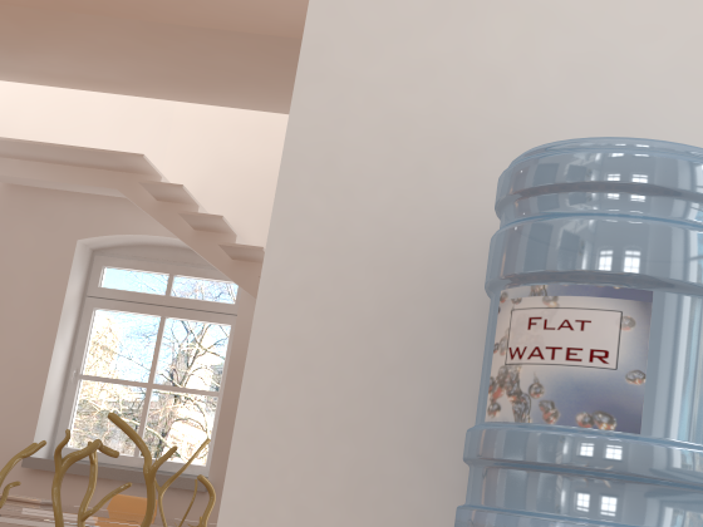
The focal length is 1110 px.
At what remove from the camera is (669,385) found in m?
1.25

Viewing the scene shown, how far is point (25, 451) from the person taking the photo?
190 centimetres

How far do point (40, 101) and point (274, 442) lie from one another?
7.72 m

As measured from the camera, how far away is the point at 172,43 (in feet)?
21.2

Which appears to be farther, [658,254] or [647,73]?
[647,73]

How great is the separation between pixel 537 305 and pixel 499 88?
0.58 meters

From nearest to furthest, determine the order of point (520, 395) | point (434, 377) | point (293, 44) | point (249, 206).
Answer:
point (520, 395) < point (434, 377) < point (293, 44) < point (249, 206)

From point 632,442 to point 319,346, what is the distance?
63cm

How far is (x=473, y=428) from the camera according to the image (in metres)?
1.38

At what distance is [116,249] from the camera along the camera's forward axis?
8.95m

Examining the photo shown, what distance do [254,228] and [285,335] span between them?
6.79 m

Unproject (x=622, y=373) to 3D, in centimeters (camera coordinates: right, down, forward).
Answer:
(31, 13, 126)

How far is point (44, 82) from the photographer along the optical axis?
7525 mm

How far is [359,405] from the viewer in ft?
5.62

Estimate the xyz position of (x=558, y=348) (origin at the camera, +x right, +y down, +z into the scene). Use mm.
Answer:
(242, 100, 1294)

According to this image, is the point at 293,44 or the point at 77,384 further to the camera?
the point at 77,384

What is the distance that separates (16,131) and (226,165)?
1.67 meters

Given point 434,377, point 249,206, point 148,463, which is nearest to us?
point 434,377

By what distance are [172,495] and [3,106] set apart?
332 centimetres

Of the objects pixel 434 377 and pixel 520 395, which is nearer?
pixel 520 395

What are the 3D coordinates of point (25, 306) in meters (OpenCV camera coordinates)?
(-2.41, 0.32, 8.56)

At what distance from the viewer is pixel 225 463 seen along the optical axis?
320 inches

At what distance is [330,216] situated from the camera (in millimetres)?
1784
